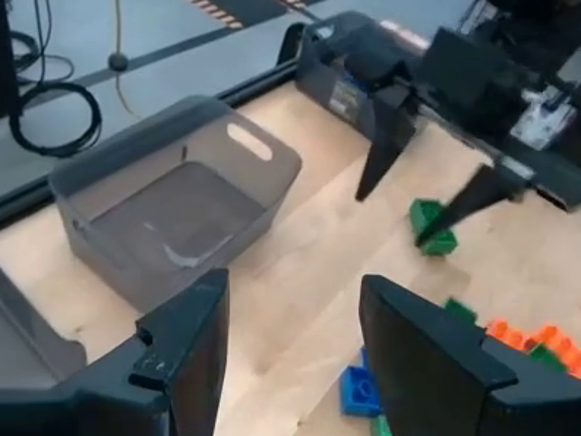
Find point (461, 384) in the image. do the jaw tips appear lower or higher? higher
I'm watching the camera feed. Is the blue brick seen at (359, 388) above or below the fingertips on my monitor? below
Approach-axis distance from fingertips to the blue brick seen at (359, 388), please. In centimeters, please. roughly 21 cm
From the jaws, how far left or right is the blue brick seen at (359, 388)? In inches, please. 3 in to the right
